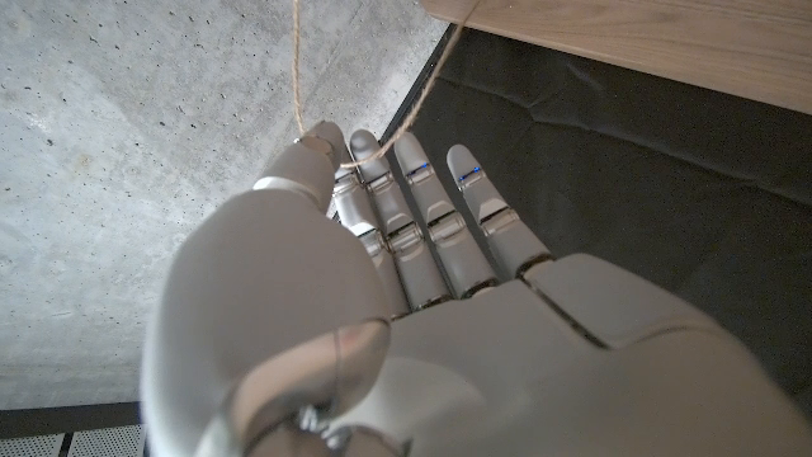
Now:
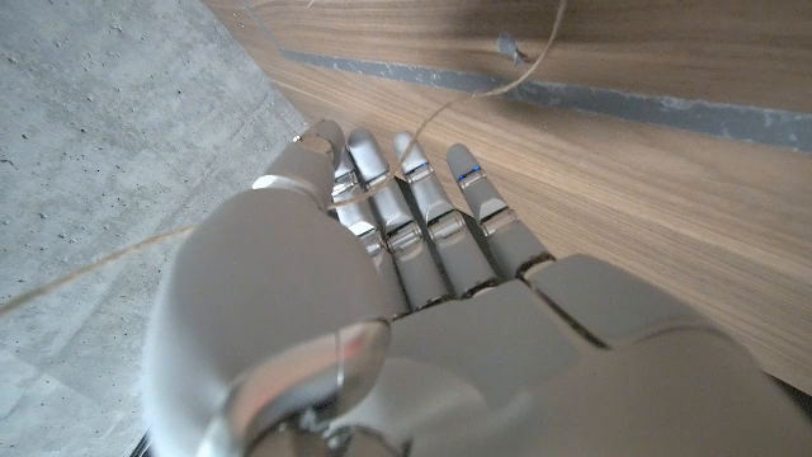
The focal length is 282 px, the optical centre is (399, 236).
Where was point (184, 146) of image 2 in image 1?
[313, 31]
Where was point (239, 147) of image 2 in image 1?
[356, 32]
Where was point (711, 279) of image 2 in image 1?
out of view
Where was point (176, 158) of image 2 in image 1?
[308, 43]
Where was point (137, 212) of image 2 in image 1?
[281, 97]
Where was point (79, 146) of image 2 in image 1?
[241, 31]
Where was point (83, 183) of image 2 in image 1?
[245, 67]
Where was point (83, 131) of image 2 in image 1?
[243, 16]
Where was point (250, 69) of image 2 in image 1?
out of view
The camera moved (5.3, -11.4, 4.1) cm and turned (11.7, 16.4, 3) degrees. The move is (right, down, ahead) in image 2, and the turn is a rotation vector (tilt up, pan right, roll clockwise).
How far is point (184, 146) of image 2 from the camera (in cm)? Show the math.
In image 1: (313, 31)
Lens distortion: small, but non-square pixels can throw off triangulation
Estimated depth ≈ 61.0 cm
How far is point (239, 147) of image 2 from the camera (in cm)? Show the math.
In image 1: (356, 32)
Lens distortion: small, but non-square pixels can throw off triangulation
Estimated depth ≈ 68.2 cm
